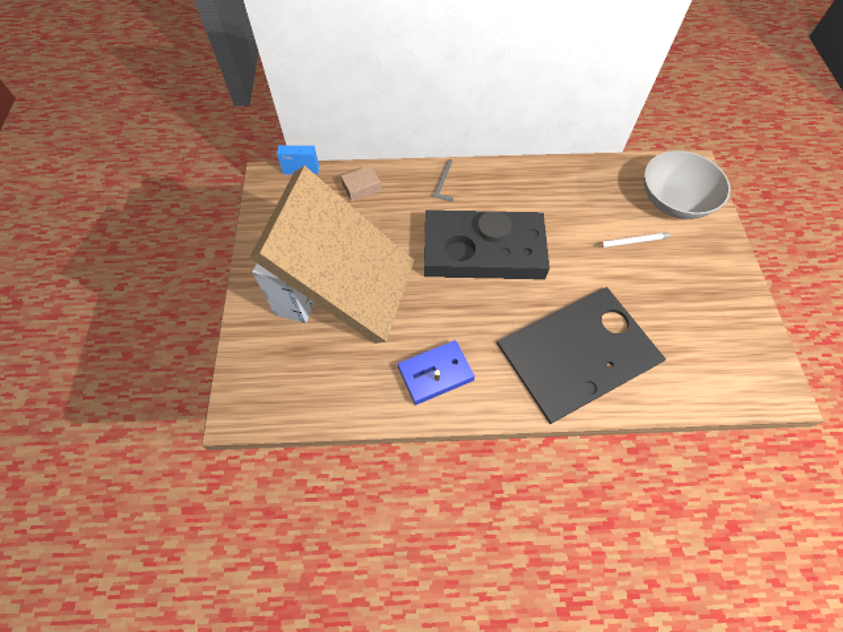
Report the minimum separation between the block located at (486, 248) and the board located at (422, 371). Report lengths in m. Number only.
0.12
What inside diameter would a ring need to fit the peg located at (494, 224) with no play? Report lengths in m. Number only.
0.05
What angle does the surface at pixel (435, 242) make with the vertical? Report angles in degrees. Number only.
90
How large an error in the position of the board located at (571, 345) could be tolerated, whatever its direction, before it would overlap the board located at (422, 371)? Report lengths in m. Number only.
0.06
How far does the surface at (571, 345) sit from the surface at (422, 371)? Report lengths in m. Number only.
0.22
